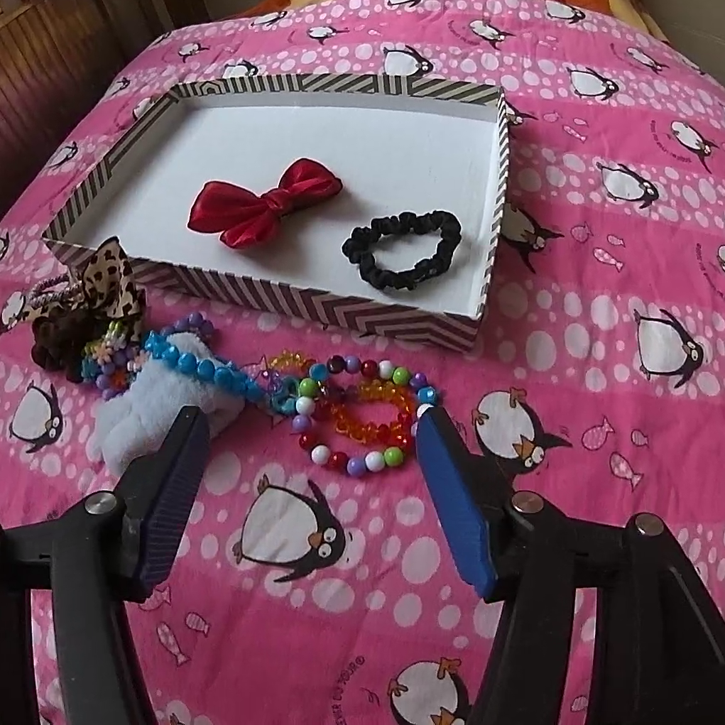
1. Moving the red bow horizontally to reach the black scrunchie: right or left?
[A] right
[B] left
A
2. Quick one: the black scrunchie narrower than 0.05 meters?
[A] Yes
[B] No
B
